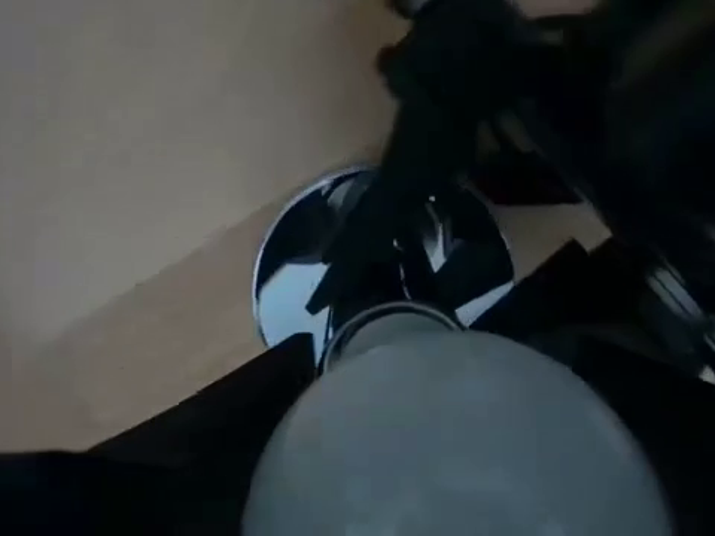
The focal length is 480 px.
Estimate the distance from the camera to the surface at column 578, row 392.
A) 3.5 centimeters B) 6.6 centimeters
B)
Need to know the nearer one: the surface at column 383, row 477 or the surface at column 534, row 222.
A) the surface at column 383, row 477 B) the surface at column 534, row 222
A)
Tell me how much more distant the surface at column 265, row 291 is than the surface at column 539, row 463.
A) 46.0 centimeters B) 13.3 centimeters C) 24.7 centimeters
B)
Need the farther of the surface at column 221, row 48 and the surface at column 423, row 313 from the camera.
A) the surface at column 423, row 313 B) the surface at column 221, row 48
B)
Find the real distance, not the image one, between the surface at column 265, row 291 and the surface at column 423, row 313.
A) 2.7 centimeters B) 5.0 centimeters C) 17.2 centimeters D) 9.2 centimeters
D)
